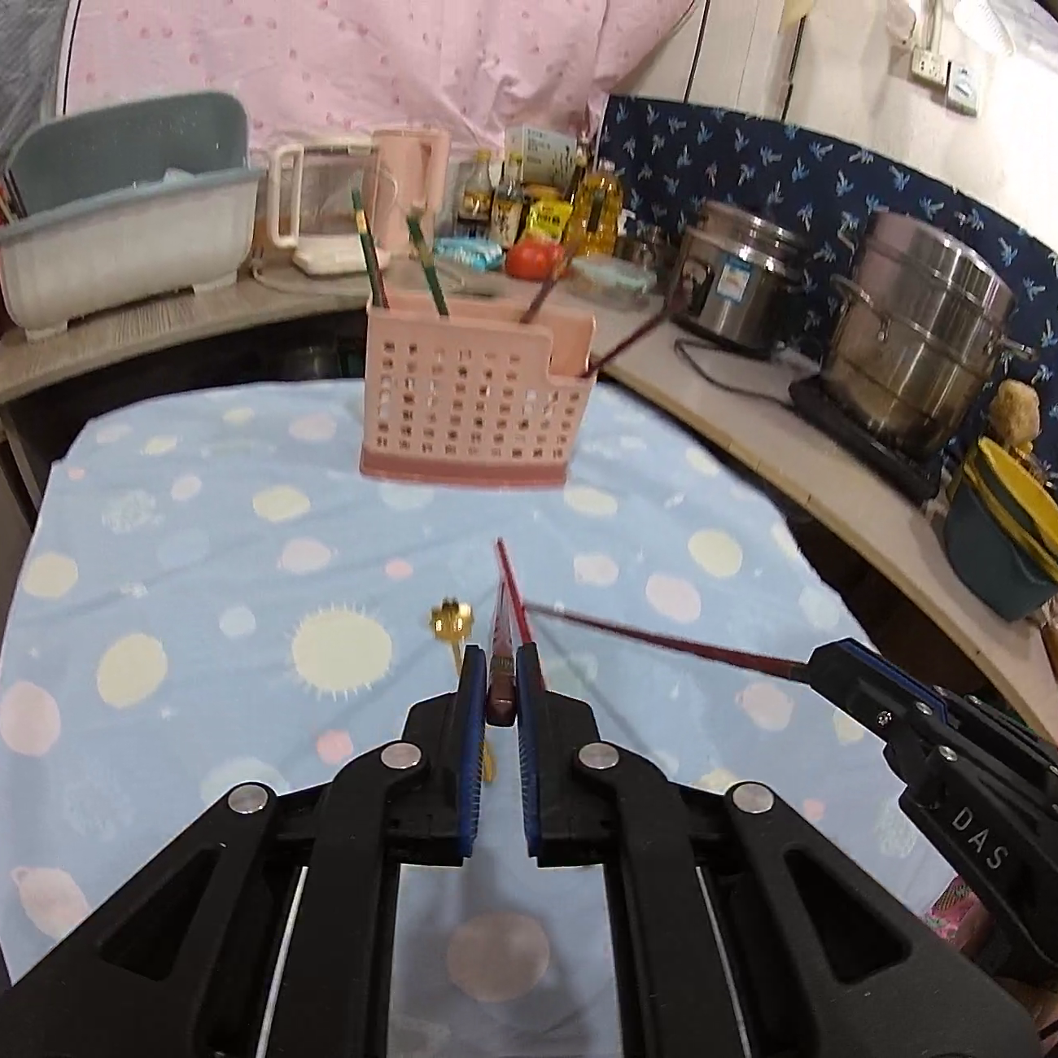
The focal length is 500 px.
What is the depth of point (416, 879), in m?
0.192
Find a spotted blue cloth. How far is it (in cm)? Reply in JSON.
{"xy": [190, 619], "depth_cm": 27.2}
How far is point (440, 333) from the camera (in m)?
0.337
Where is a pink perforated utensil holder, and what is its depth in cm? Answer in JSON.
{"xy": [471, 408], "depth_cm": 38.3}
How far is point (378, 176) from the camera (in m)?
0.680
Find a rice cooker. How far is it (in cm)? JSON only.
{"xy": [736, 277], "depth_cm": 71.3}
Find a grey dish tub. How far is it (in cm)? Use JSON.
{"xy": [133, 245], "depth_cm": 43.0}
